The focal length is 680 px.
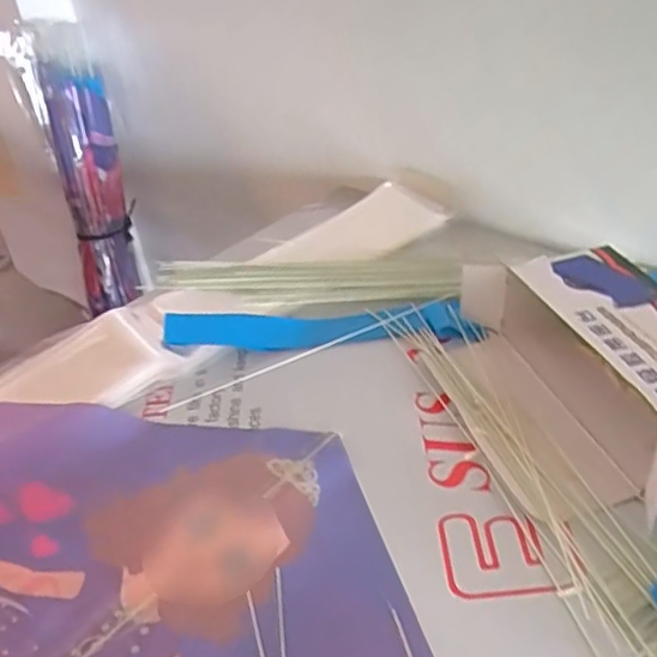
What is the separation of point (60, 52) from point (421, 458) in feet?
3.026

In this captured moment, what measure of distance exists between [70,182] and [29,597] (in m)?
0.863

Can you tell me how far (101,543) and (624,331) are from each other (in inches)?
16.89

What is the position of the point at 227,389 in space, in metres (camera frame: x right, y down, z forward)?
(-0.093, 0.056, 0.627)

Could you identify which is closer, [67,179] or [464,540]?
[464,540]

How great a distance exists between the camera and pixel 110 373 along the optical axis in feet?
2.037

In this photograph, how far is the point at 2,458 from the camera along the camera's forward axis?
55.2 centimetres

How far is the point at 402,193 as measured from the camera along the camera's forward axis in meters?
0.854

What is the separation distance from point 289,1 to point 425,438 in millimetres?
945

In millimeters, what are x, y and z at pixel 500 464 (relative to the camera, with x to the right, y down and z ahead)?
(134, 106, 529)

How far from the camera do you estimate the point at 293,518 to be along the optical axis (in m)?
0.504

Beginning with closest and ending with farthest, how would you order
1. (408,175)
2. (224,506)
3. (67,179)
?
1. (224,506)
2. (408,175)
3. (67,179)

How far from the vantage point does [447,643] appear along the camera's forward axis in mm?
421

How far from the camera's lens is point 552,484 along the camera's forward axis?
502 mm

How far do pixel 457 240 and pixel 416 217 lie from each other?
5.8 cm

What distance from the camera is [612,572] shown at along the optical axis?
0.448 metres

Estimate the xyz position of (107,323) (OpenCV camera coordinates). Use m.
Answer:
(-0.217, -0.005, 0.668)

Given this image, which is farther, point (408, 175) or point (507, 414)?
point (408, 175)

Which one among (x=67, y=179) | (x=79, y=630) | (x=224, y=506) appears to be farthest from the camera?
(x=67, y=179)

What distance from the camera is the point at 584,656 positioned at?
1.331 feet

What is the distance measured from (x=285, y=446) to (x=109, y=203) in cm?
77.8

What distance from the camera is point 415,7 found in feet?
4.194

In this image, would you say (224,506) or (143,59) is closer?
(224,506)
